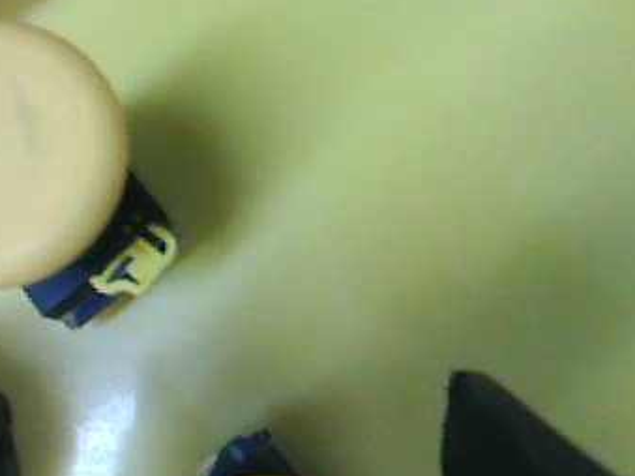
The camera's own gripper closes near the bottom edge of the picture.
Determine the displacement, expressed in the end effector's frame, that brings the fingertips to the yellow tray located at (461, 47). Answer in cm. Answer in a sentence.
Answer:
In the end effector's own frame, reaching the yellow tray located at (461, 47) takes a move of 4.9 cm right, 3.1 cm up and 10.6 cm forward.
